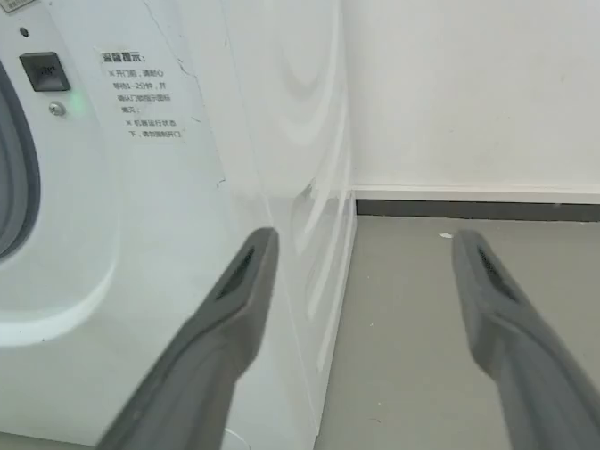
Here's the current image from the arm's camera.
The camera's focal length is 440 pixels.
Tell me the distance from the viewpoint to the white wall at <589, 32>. 597 mm.
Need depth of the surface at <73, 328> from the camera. 391 mm.
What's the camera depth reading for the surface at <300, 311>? 444 mm.
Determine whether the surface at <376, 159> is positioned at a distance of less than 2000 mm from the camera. Yes.
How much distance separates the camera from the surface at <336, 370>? 632 mm.
